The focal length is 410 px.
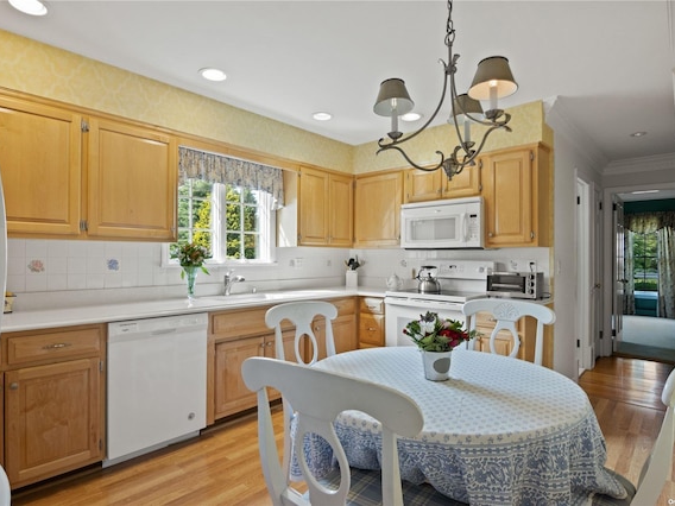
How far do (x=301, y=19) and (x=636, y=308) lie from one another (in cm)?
956

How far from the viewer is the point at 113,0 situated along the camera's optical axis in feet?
6.47

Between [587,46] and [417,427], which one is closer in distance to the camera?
[417,427]

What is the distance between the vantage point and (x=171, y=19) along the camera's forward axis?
213 cm

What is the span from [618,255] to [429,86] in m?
4.06

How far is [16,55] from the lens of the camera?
223 centimetres

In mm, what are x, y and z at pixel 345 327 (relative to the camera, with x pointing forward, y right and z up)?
(3889, 71, -706)

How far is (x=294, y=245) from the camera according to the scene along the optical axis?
3971mm

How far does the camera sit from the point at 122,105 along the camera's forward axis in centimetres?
265

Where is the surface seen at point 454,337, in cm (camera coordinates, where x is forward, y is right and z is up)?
(161, 46, -33)

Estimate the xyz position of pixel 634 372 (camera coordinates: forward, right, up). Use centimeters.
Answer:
(437, 312, -126)

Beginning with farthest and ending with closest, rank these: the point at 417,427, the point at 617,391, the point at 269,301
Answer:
the point at 617,391 → the point at 269,301 → the point at 417,427

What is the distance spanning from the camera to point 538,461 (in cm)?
120

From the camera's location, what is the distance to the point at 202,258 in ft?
10.0

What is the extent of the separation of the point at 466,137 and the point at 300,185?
2.23 metres

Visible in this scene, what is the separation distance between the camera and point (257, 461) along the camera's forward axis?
247 cm

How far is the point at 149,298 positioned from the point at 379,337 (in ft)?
6.70

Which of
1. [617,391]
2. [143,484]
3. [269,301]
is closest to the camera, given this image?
[143,484]

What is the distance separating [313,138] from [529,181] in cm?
204

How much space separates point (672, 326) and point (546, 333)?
590 cm

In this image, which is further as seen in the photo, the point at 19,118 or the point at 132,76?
the point at 132,76

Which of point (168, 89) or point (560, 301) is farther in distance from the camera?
point (560, 301)

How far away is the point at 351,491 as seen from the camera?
4.33 feet
